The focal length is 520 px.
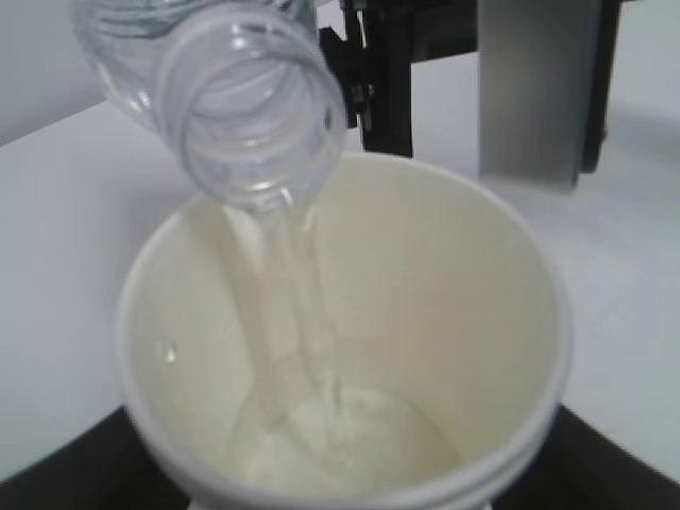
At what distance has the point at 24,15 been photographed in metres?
0.371

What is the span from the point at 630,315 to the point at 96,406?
0.227 metres

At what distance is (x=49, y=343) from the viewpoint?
218 mm

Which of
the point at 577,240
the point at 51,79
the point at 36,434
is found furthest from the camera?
the point at 51,79

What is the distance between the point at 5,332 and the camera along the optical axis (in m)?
0.221

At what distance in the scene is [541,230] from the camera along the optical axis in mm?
278

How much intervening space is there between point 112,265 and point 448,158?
0.665ft

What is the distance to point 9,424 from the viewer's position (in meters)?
0.190

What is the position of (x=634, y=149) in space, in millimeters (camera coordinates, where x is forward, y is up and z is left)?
(339, 59, -188)

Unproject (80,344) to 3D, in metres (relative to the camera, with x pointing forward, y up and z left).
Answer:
(0.218, -0.043, 0.109)

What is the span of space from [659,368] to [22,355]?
259 mm

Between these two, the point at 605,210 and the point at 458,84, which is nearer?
the point at 605,210

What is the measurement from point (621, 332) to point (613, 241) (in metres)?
0.062

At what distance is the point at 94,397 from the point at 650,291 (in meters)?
0.246

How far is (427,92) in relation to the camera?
392mm

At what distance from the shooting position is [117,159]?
32.2 centimetres

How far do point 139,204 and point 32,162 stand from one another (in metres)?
0.084

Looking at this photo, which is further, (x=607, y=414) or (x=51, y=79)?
(x=51, y=79)

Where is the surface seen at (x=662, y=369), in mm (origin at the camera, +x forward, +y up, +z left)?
(215, -53, -131)

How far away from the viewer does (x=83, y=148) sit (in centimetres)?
32.9

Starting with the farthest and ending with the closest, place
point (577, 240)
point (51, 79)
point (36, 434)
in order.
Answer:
point (51, 79) > point (577, 240) > point (36, 434)

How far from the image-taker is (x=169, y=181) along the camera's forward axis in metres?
0.307

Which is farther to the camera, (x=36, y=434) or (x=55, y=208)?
(x=55, y=208)
